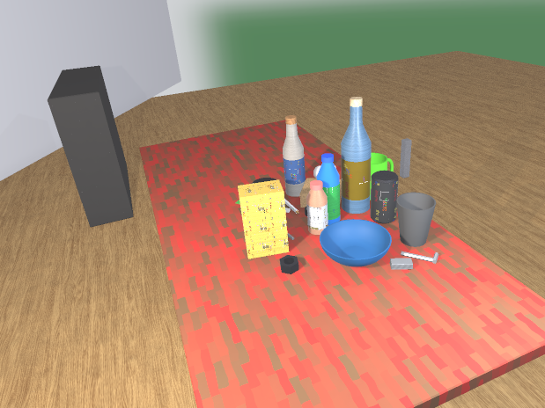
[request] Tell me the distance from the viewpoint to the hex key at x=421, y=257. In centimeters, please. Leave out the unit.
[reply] 89.9
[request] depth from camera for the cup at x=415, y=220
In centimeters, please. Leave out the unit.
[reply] 90.0
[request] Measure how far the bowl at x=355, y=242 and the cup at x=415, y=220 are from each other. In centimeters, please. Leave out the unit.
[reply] 14.9
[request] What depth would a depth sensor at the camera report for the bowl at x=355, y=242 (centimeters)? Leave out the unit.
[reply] 97.4
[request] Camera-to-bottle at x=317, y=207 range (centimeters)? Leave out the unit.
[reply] 98.7
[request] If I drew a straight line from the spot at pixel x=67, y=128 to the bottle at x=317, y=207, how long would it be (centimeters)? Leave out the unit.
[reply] 172.8
